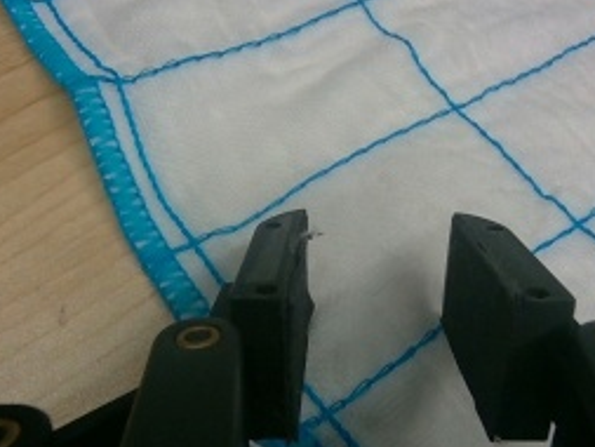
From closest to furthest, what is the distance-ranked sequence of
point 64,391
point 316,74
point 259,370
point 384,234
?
point 259,370
point 64,391
point 384,234
point 316,74

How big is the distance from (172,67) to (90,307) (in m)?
0.070

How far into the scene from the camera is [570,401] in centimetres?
6.5

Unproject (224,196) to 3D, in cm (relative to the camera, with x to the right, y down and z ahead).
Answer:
(-1.7, -0.6, 12.1)

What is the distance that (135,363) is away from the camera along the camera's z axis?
0.100 m

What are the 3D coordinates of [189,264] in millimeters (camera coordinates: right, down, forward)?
(-23, 9, 111)

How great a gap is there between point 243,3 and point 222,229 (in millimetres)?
79

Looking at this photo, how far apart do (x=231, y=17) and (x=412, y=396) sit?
0.384ft

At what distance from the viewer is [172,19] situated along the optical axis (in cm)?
15.0

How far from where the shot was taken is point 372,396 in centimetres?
10.0

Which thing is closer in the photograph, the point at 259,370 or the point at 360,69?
the point at 259,370

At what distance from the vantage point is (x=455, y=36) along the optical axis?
0.520 ft

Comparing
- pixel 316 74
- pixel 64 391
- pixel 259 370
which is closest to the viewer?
pixel 259 370

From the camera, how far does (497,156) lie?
135mm

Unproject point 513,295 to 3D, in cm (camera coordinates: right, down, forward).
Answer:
(3.1, 1.0, 7.0)

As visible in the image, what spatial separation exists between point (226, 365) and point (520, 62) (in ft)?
0.453

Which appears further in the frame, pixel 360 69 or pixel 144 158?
pixel 360 69

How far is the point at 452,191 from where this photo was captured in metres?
0.127

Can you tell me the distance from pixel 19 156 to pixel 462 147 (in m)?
0.109

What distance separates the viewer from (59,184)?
119mm

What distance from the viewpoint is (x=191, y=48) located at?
14.5 cm

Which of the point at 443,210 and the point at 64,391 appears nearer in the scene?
the point at 64,391

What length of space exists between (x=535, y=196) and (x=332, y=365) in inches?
2.76
